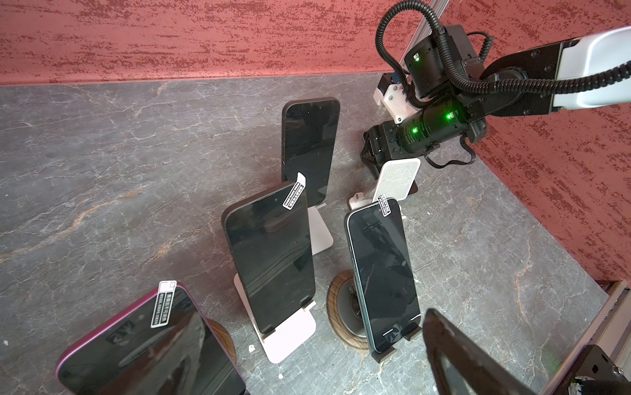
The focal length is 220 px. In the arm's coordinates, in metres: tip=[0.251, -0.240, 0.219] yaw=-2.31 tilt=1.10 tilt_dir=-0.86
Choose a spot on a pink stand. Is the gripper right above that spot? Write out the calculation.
Pink stand: pixel (290, 338)
Spot straight below the gripper: (270, 352)
Gap right in the picture ~ 0.021 m
Gap up in the picture ~ 0.012 m
Picture right, in the arm's axes = (cos(yaw), sin(yaw)) = (cos(-2.31), sin(-2.31)) = (-0.674, -0.739)
Picture up, in the arm's axes = (-sin(yaw), cos(yaw)) = (0.739, -0.674)
Move = gap right * picture right + gap up * picture up = 0.021 * (-0.674, -0.739) + 0.012 * (0.739, -0.674) = (-0.005, -0.024) m
Target = tip + move = (0.251, -0.240) + (-0.005, -0.024) = (0.246, -0.264) m
Distance to move = sqrt((-0.005)**2 + (-0.024)**2) = 0.025 m
Lined up (within 0.02 m)? 0.025 >= 0.02, so no
